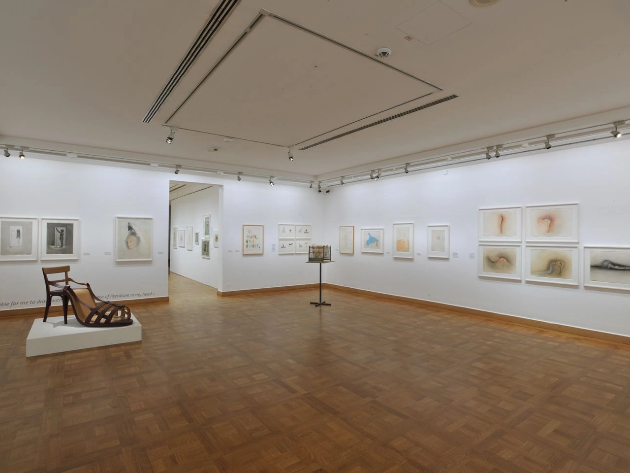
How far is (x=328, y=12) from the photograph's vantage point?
306cm

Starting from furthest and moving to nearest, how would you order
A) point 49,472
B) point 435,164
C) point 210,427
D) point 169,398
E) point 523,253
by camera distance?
point 435,164, point 523,253, point 169,398, point 210,427, point 49,472

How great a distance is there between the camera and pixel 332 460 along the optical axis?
2783mm

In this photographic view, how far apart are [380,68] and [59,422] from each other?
16.5 ft

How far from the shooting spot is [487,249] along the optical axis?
7746mm

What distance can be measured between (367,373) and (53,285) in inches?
216

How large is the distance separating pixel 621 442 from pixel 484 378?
4.83 ft

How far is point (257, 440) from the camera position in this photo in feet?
10.1

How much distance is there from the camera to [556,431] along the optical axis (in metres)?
3.18

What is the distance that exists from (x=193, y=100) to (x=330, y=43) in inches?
101

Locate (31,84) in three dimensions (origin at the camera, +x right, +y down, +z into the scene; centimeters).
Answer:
(-381, -205, 483)

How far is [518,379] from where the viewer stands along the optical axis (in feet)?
14.3

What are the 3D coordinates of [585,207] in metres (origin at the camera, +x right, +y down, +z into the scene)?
(5.05, -0.53, 6.25)

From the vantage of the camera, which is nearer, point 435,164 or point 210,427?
point 210,427

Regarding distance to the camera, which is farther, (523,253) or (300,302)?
(300,302)

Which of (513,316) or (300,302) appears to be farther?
(300,302)

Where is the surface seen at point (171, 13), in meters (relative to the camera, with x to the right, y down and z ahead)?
(-1.29, -2.01, 3.18)

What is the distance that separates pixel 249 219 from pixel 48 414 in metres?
7.73

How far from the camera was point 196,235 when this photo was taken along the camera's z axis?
13.8m

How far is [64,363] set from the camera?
16.6 ft

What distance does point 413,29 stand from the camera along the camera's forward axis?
3292 mm

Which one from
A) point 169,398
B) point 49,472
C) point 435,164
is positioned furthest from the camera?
point 435,164

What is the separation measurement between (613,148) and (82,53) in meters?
8.14
